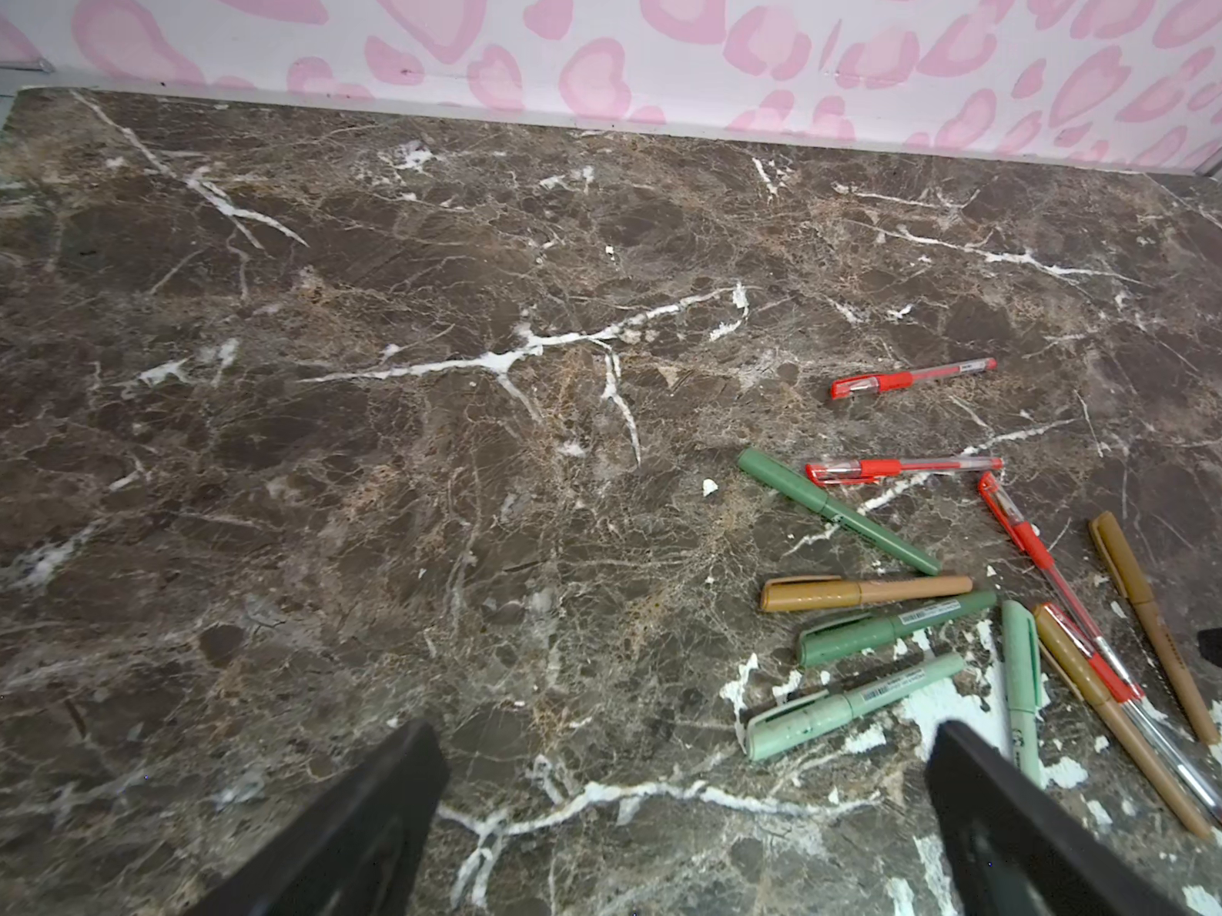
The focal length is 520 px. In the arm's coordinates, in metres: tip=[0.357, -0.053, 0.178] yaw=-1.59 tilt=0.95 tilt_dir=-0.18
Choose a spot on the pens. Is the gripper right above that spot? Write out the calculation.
Pens: pixel (863, 591)
Going straight down, the gripper lands at: (590, 741)
Offset right in the image: about 0.147 m
Offset up in the image: about 0.069 m
Image right, in the arm's axes = (cos(yaw), sin(yaw)) = (cos(-1.59), sin(-1.59)) = (-0.019, -1.000)
Image up, in the arm's axes = (-sin(yaw), cos(yaw)) = (1.000, -0.019)
Move = offset right * image right + offset up * image up = 0.147 * (-0.019, -1.000) + 0.069 * (1.000, -0.019) = (0.066, -0.148) m
Goal = tip + move = (0.357, -0.053) + (0.066, -0.148) = (0.423, -0.201) m
Distance to move = sqrt(0.066^2 + (-0.148)^2) = 0.162 m
Lined up (within 0.02 m)? 0.162 >= 0.02, so no
